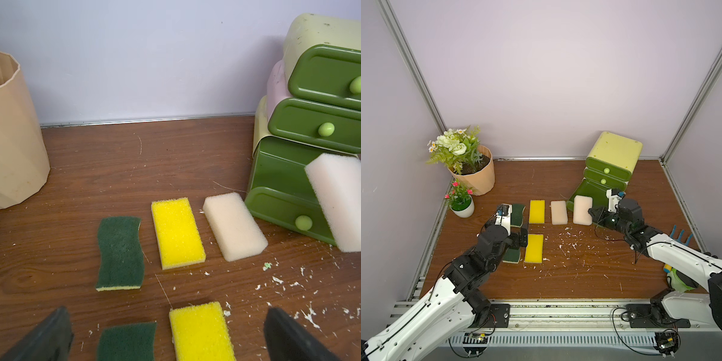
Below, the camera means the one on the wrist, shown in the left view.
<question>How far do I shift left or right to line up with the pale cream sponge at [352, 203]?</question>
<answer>21.8 cm to the right</answer>
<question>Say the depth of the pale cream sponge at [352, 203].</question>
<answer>23.6 cm</answer>
